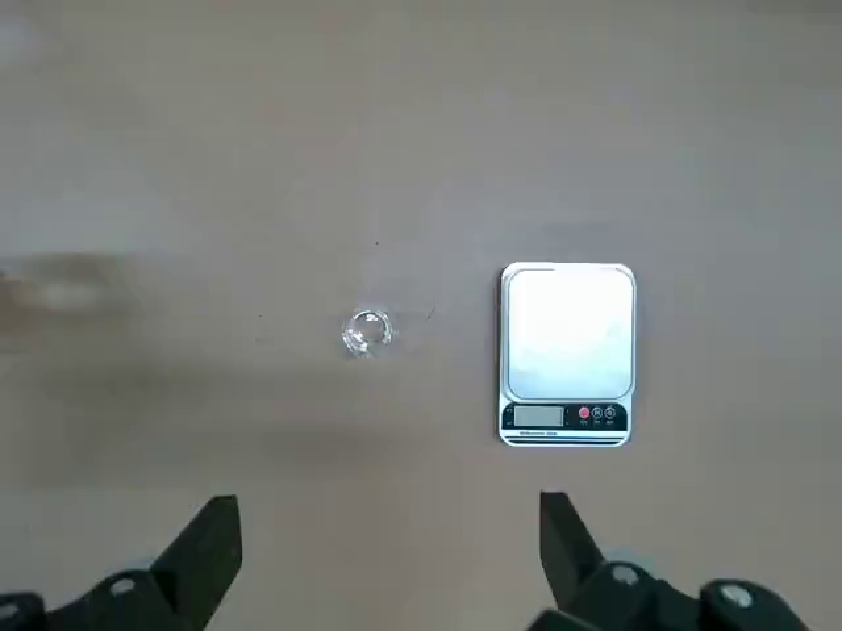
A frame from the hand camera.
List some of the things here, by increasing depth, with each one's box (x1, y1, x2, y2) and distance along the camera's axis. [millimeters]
- white digital kitchen scale: [499, 263, 637, 447]; 546 mm
- small clear glass: [342, 309, 396, 358]; 573 mm

